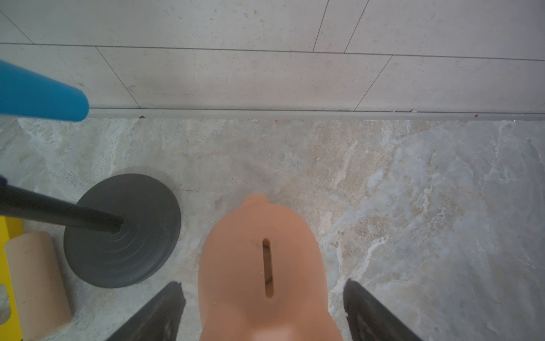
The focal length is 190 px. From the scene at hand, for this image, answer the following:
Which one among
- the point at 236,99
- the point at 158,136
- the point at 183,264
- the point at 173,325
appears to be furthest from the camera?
the point at 236,99

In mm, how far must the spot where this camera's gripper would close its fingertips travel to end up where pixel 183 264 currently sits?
138

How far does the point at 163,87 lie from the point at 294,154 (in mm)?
190

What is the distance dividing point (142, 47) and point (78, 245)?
201 mm

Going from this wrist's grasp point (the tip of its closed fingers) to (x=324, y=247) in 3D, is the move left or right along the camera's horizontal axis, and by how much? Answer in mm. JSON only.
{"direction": "right", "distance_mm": 69}

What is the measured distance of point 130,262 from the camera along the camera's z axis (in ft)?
0.609

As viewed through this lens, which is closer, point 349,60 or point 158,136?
point 349,60

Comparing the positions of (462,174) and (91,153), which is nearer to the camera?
(91,153)

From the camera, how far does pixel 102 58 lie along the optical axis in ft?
0.695

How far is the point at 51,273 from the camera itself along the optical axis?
0.588 ft

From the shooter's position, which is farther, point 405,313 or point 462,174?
point 462,174

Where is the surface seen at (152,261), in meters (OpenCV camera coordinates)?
(-0.111, 0.076, 0.190)

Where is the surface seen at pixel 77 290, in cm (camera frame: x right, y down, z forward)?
(-18.3, 10.2, 18.6)

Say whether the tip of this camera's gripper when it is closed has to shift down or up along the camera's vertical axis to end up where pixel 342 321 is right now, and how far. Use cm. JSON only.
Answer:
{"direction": "down", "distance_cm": 8.5}

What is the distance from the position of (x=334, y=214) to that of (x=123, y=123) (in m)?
0.284

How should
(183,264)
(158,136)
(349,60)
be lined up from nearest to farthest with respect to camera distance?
1. (183,264)
2. (349,60)
3. (158,136)

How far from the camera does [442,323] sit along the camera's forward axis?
0.199m

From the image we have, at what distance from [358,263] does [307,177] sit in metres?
0.107

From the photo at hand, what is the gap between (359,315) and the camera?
0.252ft

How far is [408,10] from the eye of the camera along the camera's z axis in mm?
175

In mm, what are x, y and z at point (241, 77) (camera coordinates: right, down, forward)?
(-29, -119, 238)

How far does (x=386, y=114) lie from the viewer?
27.4 cm

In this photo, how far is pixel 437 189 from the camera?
24.4 centimetres

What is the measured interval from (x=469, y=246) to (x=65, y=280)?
44.4cm

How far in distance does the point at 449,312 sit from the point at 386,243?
0.087 metres

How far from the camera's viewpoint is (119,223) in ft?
0.614

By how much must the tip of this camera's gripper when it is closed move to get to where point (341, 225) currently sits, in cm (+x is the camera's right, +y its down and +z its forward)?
(9.1, 0.0, 12.7)
